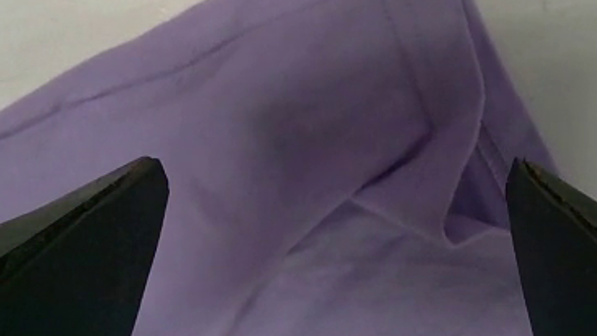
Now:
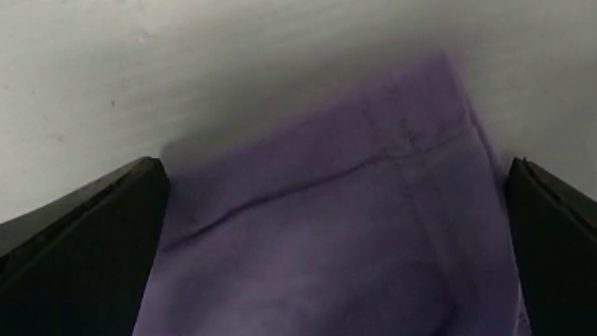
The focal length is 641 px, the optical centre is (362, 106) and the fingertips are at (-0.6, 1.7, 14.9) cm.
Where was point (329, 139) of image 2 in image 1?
out of view
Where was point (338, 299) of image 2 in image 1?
[331, 114]
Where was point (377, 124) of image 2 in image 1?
out of view
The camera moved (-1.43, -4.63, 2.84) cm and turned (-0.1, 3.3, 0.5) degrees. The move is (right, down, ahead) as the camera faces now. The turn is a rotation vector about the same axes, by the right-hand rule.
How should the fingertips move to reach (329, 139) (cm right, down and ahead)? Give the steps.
In image 1: out of view, so can't triangulate
Depth ≈ 14.9 cm
Right of the camera = (x − centre x) × depth / focal length = (329 − 362) × 14.9 / 641 = -0.8 cm
Down from the camera = (y − centre y) × depth / focal length = (139 − 106) × 14.9 / 641 = 0.8 cm
From the fingertips = (right, down, depth) − fingertips = (-0.8, 0.8, 14.9) − (-0.6, 1.7, 14.9) = (-0.2, -0.9, 0.0) cm
Would closing now pinch that exact spot? maybe
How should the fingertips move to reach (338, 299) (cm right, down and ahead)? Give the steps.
In image 1: (331, 114)
Lens distortion: small
With the camera's turn undone = (331, 114) rotated by (0.1, -3.3, -0.5) degrees = (294, 113)
Parallax in y = 113 − 299 = -186 px
Pixels from centre = 113 − 106 = 7 px
Depth = (focal length × move down − pixels from centre × move ahead) / parallax = (641 × (-4.63) − 7 × 2.84) / (-186) = (-2967.83 − 19.88) / (-186) = -2987.71 / (-186) = 16.1 cm
Right of the camera = (x − centre x) × depth / focal length = (338 − 362) × 16.1 / 641 = -0.6 cm
Down from the camera = (y − centre y) × depth / focal length = (299 − 106) × 16.1 / 641 = 4.8 cm
From the fingertips = (right, down, depth) − fingertips = (-0.6, 4.8, 16.1) − (-0.6, 1.7, 14.9) = (0.0, 3.1, 1.2) cm
Would closing now pinch that exact spot? no
